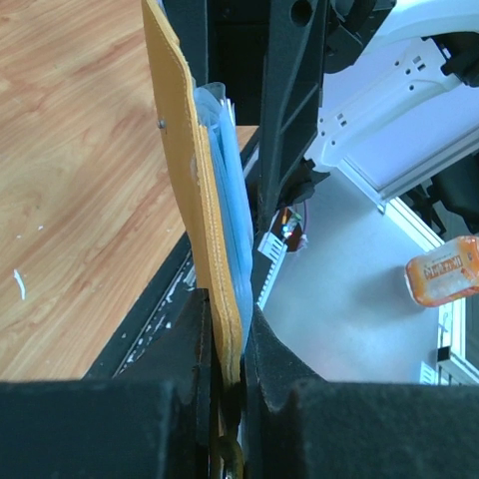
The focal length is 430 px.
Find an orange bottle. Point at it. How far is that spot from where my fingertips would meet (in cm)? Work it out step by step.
Where the fingertips would meet: pixel (229, 297), depth ≈ 14.9 cm
Orange bottle: pixel (451, 273), depth ≈ 77.4 cm
Ahead = object depth - fingertip depth = 77.4 - 14.9 = 62.5 cm
Right of the fingertips ≈ 39.8 cm
Down from the fingertips ≈ 3.6 cm
Total distance = sqrt(ahead^2 + right^2 + down^2) = sqrt(62.5^2 + 39.8^2 + 3.6^2) = 74.2 cm
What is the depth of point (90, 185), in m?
0.546
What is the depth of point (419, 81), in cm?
47.3
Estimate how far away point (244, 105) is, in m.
0.215
